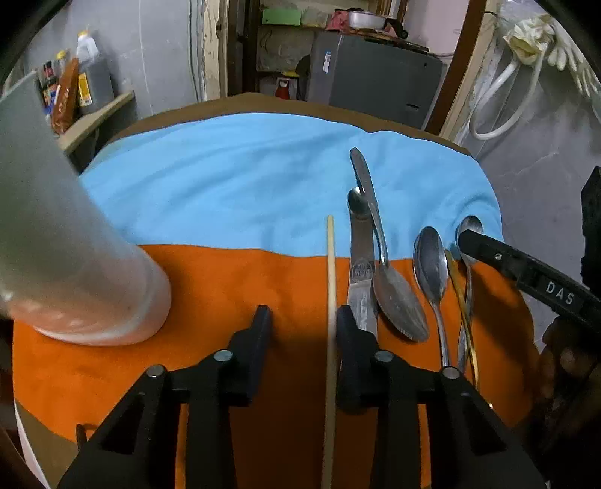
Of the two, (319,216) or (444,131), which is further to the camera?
(444,131)

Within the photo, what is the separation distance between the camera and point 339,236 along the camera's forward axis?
0.155 meters

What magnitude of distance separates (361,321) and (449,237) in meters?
0.116

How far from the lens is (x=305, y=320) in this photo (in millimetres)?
120

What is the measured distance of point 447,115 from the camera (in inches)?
20.77

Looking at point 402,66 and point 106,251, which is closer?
point 106,251

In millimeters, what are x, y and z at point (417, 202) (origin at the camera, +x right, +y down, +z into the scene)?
(102, -45, 181)

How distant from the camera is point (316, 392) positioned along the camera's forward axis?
104 mm

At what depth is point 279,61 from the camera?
1228mm

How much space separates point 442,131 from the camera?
57.6 cm

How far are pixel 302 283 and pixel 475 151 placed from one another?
0.809 meters

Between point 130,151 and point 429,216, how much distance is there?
29.1 centimetres

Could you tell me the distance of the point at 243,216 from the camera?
14.9cm

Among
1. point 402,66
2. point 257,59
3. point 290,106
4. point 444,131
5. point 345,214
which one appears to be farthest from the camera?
point 257,59

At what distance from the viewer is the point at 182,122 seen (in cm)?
19.0

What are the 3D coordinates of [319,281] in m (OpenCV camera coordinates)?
(0.010, 0.017, 0.135)

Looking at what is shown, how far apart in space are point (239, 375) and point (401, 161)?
21.8cm

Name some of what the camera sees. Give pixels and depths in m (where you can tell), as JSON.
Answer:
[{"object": "wooden chopstick", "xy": [331, 271], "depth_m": 0.140}, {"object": "table knife", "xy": [361, 275], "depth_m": 0.140}, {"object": "white utensil cup", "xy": [75, 245]}, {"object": "cloth-covered bench", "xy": [233, 181], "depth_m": 0.159}]
